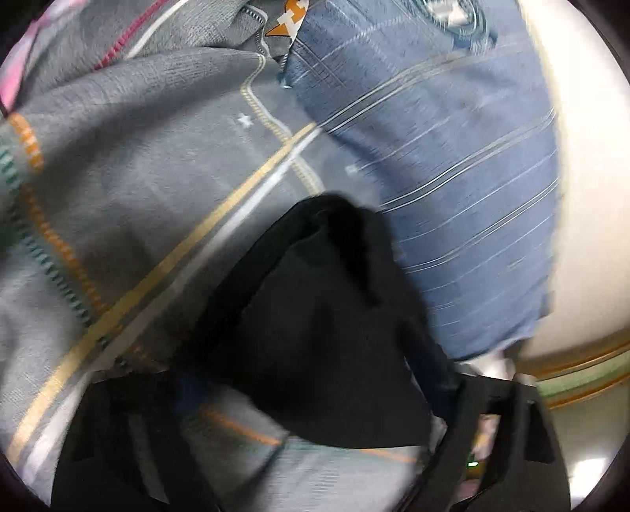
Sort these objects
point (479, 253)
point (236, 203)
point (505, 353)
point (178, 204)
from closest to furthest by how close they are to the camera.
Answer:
1. point (178, 204)
2. point (236, 203)
3. point (479, 253)
4. point (505, 353)

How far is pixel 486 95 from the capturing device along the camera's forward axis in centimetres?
22.2

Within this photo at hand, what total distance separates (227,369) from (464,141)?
0.38 metres

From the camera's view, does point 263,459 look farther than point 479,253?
No

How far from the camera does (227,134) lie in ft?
0.48

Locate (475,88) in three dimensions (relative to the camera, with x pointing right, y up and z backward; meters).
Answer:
(0.230, 0.236, -0.219)

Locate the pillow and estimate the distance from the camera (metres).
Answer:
[453, 158], 0.289 metres

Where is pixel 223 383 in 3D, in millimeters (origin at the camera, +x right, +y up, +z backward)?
(-44, -62, -102)

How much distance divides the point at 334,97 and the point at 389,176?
13.4 centimetres

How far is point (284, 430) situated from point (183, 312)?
9.3cm

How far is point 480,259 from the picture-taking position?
0.41m

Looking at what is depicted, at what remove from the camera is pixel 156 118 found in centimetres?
9.4

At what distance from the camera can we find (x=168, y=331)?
3.63 inches

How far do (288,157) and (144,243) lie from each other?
142 mm

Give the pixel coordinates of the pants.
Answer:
[327, 315]

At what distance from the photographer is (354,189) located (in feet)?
0.97

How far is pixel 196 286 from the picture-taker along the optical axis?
0.356 ft

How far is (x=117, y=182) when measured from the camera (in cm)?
8.1

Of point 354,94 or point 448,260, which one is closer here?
point 354,94

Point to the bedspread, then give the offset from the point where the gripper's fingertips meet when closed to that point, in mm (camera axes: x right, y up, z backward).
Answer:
(130, 189), offset (-85, 67, 43)
